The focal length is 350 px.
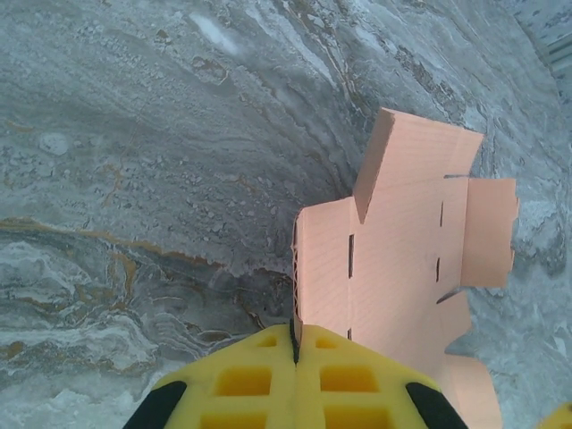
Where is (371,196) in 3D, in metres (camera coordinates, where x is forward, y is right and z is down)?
(0.158, 0.036, -0.009)

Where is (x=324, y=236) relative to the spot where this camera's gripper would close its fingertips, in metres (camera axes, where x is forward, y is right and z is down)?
(0.040, 0.012, -0.027)

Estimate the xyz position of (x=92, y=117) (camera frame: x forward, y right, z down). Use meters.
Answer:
(0.162, -0.092, -0.046)

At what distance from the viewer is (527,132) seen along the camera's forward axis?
0.50 m

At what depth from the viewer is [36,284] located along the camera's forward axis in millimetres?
138

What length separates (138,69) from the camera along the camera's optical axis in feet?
0.59

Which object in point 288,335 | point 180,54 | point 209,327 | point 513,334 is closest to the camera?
point 288,335

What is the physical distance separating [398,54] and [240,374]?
13.36 inches

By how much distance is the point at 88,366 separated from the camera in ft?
0.47

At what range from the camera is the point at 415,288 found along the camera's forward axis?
0.22 m

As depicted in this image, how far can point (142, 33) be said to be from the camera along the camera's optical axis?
0.18m

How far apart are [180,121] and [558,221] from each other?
1.791 ft

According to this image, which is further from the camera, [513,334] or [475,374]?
[513,334]

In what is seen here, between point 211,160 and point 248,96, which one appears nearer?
point 211,160

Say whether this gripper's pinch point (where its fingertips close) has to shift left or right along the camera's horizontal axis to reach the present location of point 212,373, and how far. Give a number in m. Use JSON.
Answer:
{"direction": "left", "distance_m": 0.016}

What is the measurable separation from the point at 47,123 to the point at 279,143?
0.12m

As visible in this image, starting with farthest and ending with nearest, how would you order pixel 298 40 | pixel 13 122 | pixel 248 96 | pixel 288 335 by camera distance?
pixel 298 40, pixel 248 96, pixel 13 122, pixel 288 335

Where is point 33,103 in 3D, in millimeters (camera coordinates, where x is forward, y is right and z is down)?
(150, -111, -48)

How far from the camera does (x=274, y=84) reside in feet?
0.76

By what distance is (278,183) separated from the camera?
218mm

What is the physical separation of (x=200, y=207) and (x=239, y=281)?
0.04 metres

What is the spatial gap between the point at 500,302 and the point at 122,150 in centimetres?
36.7

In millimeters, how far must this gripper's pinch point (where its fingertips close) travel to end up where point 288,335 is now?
13

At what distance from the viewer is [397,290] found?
198 mm

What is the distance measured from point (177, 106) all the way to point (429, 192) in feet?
0.50

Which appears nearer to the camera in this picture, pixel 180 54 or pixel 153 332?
pixel 153 332

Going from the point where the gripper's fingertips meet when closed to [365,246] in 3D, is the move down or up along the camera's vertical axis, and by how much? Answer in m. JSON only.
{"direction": "up", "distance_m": 0.020}
